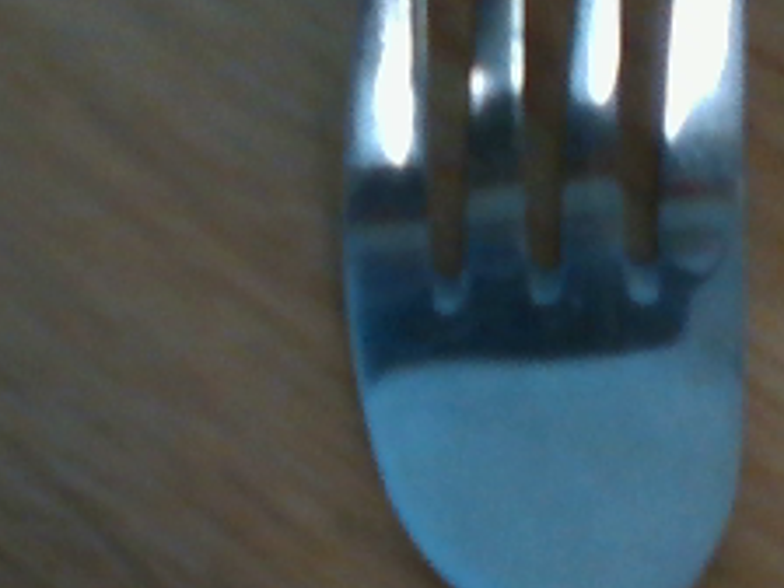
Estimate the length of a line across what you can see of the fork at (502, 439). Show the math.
Actual size ≈ 2.5 cm
Opposite edges: (373, 440), (740, 439)
Apparent size = √((740 - 373)² + (440 - 439)²) = 367 px
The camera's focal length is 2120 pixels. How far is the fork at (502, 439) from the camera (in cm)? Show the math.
Depth = focal length × actual size / apparent size = 2120 × 2.5 / 367 = 14.4 cm
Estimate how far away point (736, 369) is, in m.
0.147
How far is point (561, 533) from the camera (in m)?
0.145
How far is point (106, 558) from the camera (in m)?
0.147
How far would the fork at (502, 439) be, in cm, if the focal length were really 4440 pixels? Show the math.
Depth = focal length × actual size / apparent size = 4440 × 2.5 / 367 = 30.2 cm
